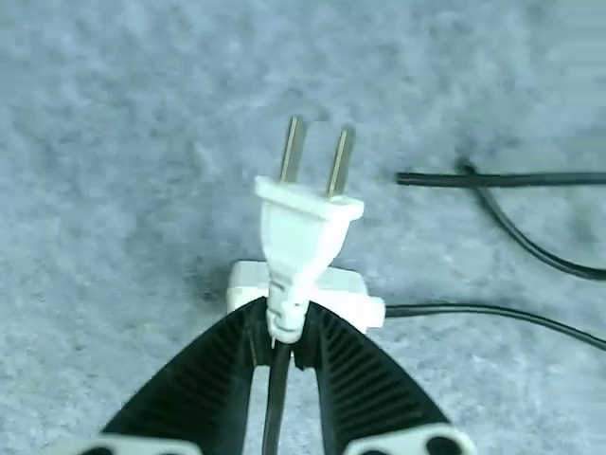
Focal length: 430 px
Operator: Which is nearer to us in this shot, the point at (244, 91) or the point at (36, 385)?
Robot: The point at (244, 91)
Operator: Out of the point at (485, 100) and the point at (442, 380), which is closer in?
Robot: The point at (485, 100)
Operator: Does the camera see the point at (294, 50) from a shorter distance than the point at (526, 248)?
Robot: Yes
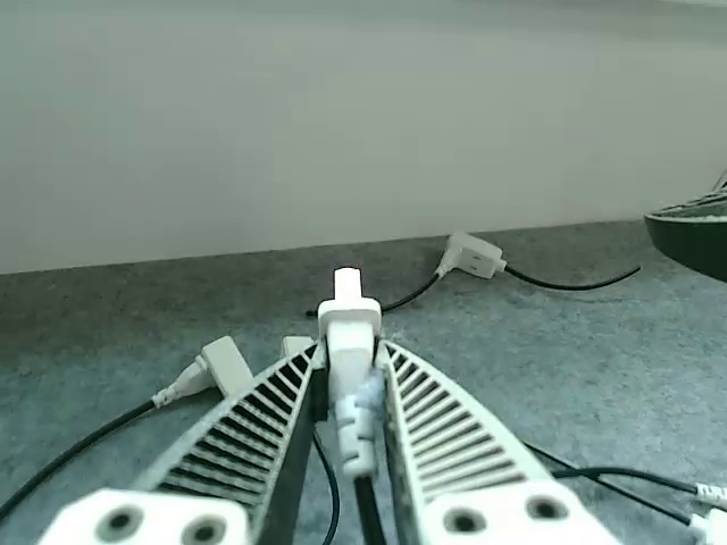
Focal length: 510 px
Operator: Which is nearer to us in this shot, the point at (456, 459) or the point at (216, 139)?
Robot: The point at (456, 459)
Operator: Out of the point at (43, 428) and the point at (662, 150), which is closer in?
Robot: The point at (43, 428)
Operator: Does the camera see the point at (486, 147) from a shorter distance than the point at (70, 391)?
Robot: No
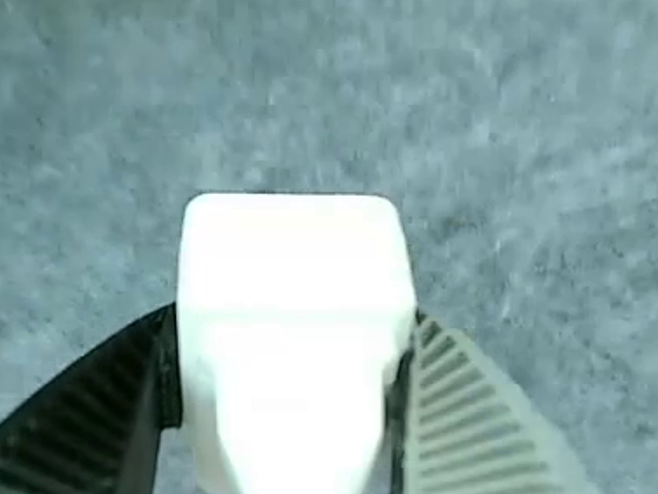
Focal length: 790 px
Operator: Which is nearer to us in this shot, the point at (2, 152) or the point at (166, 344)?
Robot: The point at (166, 344)
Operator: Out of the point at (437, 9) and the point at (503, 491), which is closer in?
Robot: The point at (503, 491)
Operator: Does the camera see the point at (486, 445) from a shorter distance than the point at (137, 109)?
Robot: Yes
